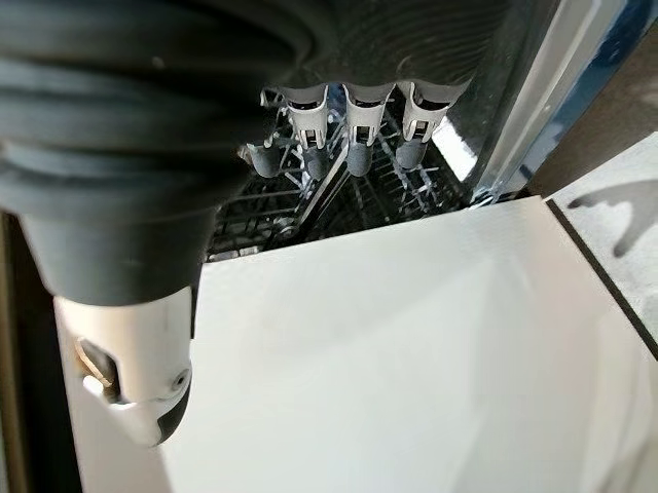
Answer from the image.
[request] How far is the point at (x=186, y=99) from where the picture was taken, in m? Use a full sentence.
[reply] The distance between the lens and the point at (x=186, y=99) is 0.047 m.
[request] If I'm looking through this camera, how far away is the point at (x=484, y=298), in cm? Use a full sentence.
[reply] The depth of the point at (x=484, y=298) is 38.1 cm.
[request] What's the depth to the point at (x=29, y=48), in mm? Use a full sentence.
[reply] The camera is separated from the point at (x=29, y=48) by 37 mm.
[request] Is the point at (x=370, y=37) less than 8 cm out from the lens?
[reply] yes
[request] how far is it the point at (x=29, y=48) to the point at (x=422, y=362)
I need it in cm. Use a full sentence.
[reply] The direct distance between the point at (x=29, y=48) and the point at (x=422, y=362) works out to 32.1 cm.
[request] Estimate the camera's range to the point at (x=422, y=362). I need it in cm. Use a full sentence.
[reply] Seen from the camera, the point at (x=422, y=362) lies at a depth of 30.3 cm.
